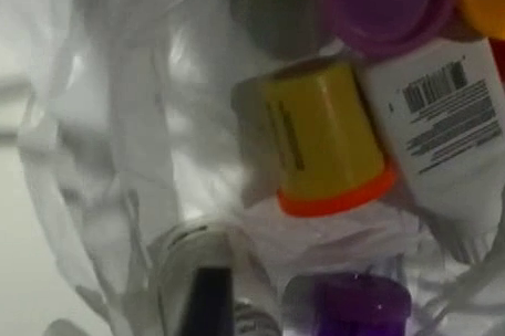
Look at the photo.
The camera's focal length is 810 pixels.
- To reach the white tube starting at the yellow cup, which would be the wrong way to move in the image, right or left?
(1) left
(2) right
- (1) left
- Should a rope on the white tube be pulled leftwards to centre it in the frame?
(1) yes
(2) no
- (1) yes
